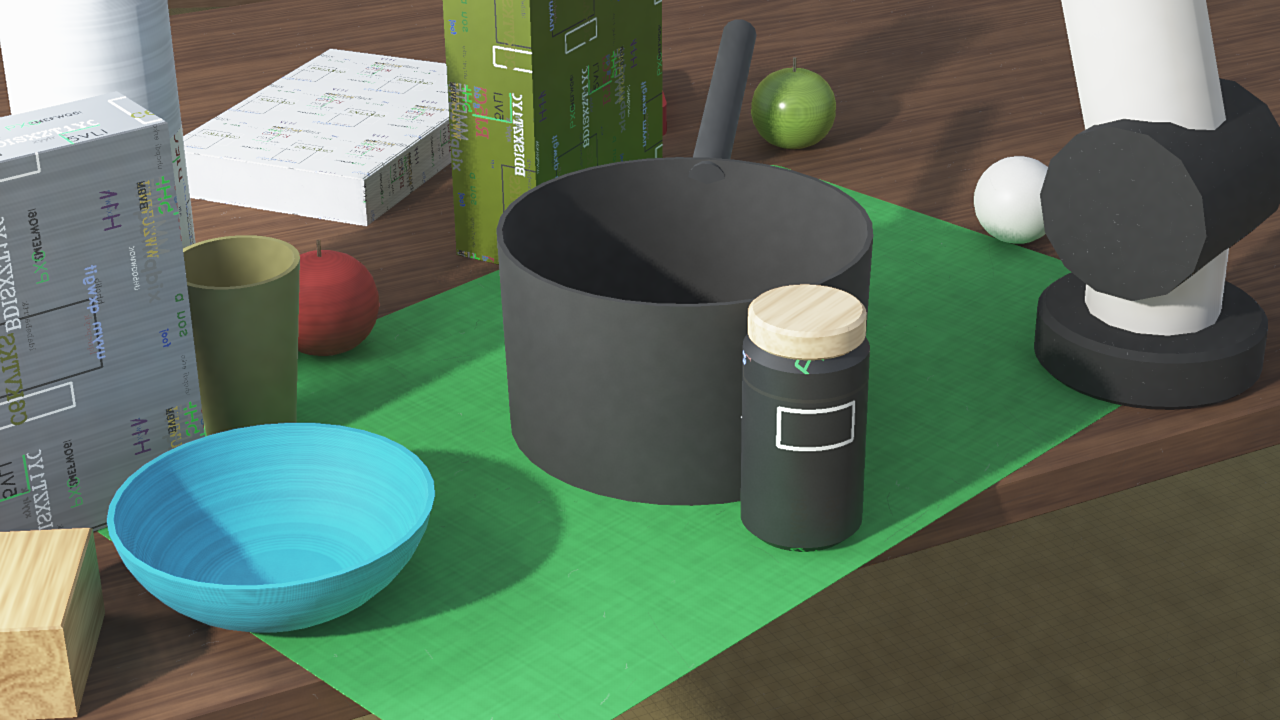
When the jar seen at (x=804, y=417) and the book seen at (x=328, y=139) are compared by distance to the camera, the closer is the jar.
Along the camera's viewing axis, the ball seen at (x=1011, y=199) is 133.5 centimeters out.
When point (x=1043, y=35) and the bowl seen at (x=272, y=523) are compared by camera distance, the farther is point (x=1043, y=35).
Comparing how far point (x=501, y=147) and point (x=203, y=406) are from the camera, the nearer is point (x=203, y=406).
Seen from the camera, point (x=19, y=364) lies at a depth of 99.9 centimeters.
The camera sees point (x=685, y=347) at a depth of 103.2 centimeters.
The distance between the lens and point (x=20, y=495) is 102.5 centimeters.
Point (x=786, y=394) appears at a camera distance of 99.1 centimeters.
